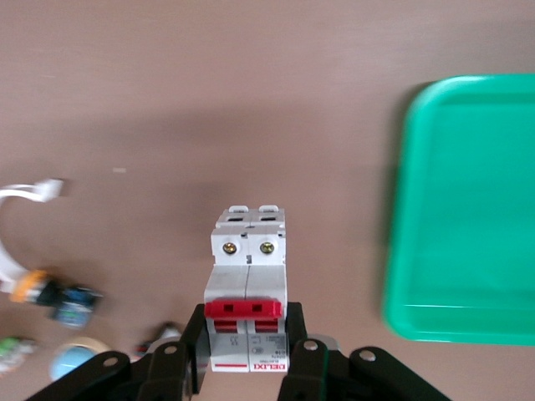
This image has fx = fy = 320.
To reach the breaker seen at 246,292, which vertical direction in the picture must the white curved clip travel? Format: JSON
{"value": "down"}
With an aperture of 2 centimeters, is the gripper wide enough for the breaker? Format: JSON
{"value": false}
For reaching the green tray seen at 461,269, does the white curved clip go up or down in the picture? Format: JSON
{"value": "down"}
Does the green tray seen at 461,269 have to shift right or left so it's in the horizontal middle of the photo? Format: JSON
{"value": "left"}
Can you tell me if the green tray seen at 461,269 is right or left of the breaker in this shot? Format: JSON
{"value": "right"}
